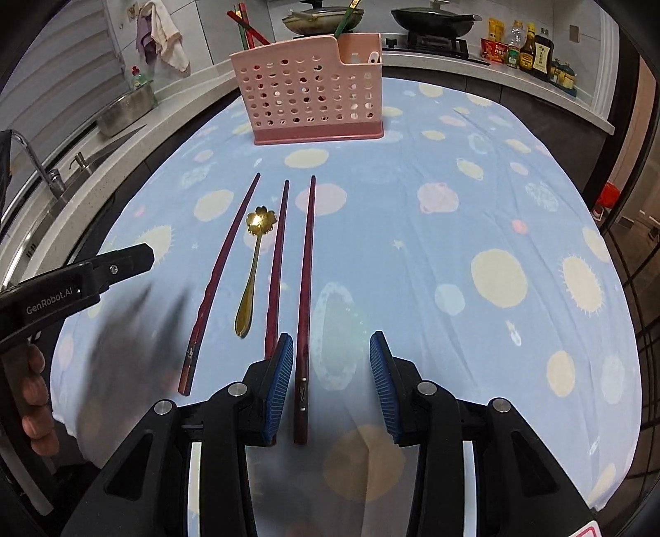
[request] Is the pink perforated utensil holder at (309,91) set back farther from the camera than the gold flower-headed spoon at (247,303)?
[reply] yes
